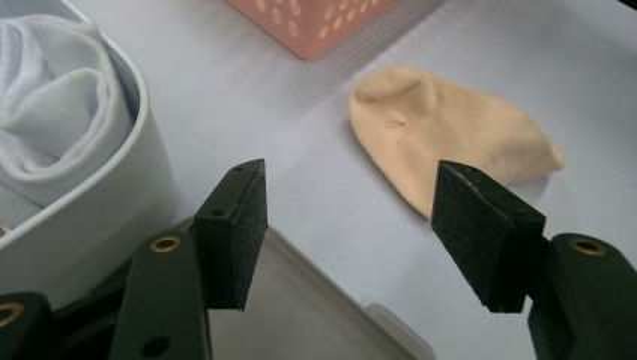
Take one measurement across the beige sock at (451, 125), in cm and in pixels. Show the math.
Physical span ≈ 8.4 cm
Edges: (372, 155), (510, 104)
Span in pixels = √((510 − 372)² + (155 − 104)²) = 147 px
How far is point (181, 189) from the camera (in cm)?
17.5
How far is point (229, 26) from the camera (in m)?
0.237
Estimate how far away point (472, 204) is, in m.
0.087
